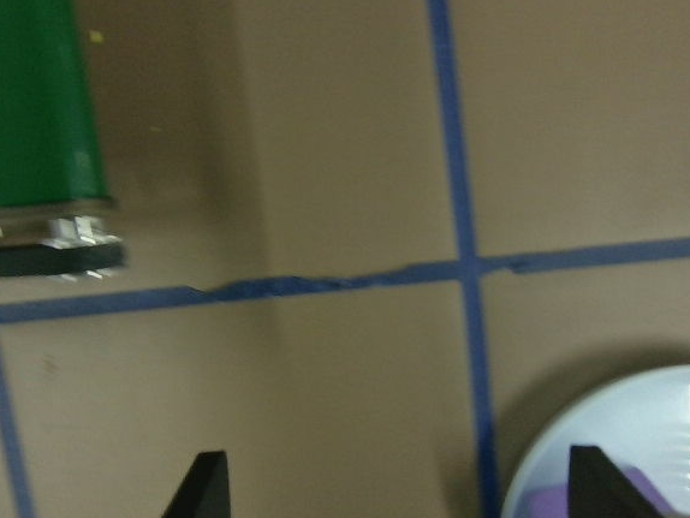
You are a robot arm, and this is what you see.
depth of the spot at pixel column 566, row 67 ... 25.8 centimetres
the spot at pixel column 610, row 291 observed depth ... 27.1 centimetres
distance from the spot at pixel column 367, row 252 to the spot at pixel column 249, row 226 ... 5.9 centimetres
lens-to-spot at pixel column 444, row 411 distance ... 28.0 centimetres
distance the spot at pixel column 47, row 296 to the spot at pixel column 444, row 411 ... 20.5 centimetres
depth to the spot at pixel column 47, row 296 ... 27.6 centimetres
distance between the spot at pixel column 292, row 30 and the spot at pixel column 566, row 67 ... 12.9 centimetres
